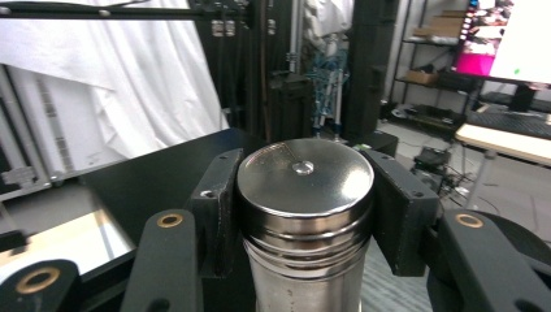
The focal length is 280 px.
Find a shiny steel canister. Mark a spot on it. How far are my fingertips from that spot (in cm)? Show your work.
Where the fingertips would meet: at (297, 171), depth ≈ 11.2 cm
Shiny steel canister: at (290, 233), depth ≈ 7.0 cm
Ahead = object depth − fingertip depth = 7.0 − 11.2 = -4.2 cm
Right of the fingertips ≈ -0.5 cm
Down from the fingertips ≈ 1.3 cm
Straight-line distance = √(ahead² + right² + down²) = √((-4.2)² + (-0.5)² + 1.3²) = 4.4 cm
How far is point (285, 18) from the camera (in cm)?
229.0
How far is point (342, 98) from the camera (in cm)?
242.7
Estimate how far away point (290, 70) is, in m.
2.499
